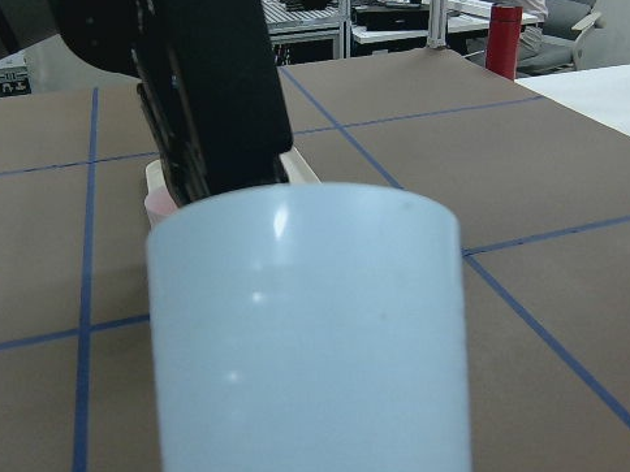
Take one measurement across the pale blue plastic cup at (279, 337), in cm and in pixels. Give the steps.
Real size ≈ 8.2 cm
Edges: (153, 342), (463, 331)
Size in the image = √((463 - 153)² + (342 - 331)²) = 310 px
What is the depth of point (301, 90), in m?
1.188
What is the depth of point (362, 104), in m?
1.103
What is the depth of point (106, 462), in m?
0.435
